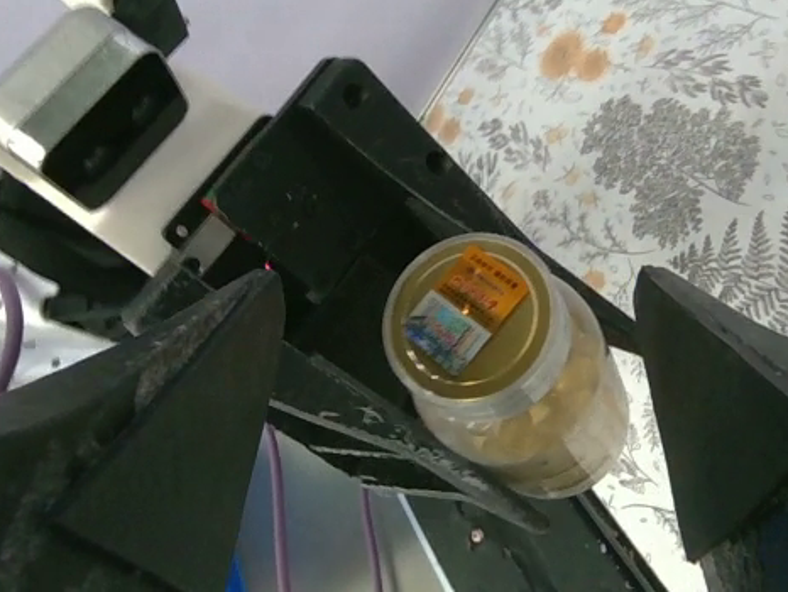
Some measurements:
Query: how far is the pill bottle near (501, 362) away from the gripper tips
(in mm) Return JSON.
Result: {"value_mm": 18}
